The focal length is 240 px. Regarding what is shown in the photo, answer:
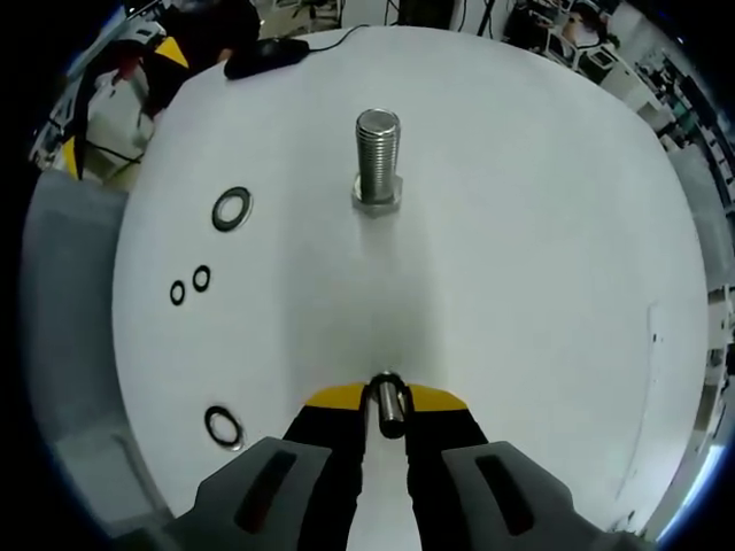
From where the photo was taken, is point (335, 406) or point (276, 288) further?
point (276, 288)

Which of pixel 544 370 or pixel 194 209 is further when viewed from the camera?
pixel 194 209

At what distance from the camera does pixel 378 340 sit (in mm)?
133

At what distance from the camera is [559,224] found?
14.7 cm

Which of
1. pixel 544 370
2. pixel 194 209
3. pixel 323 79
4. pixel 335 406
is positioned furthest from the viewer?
pixel 323 79

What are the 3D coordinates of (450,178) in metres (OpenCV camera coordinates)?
(0.051, -0.069, 0.151)

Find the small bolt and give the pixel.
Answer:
[391,409]

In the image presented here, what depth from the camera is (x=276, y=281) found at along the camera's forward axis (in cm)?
13.8

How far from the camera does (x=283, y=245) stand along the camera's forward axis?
0.467ft

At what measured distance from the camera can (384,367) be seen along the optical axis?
0.130 meters

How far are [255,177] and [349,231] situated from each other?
8.6 centimetres

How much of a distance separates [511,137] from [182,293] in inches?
11.52

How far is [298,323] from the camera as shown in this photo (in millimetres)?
134

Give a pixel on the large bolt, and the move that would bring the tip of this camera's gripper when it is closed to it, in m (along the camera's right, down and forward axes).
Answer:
[377,162], offset (-0.003, -0.114, -0.025)

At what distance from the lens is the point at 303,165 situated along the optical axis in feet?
0.501

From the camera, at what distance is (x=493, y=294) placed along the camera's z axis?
0.450 feet

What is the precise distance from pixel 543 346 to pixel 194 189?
0.951 feet

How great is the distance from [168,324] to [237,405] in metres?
0.083

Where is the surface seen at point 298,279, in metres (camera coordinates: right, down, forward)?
(-0.046, 0.000, 0.139)
